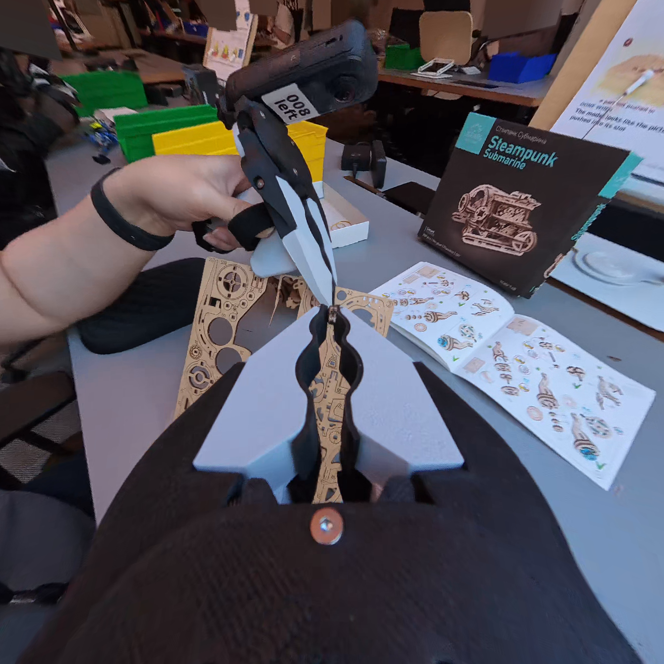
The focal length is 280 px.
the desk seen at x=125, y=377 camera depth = 311 mm
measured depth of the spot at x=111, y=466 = 251 mm
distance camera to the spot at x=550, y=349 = 323 mm
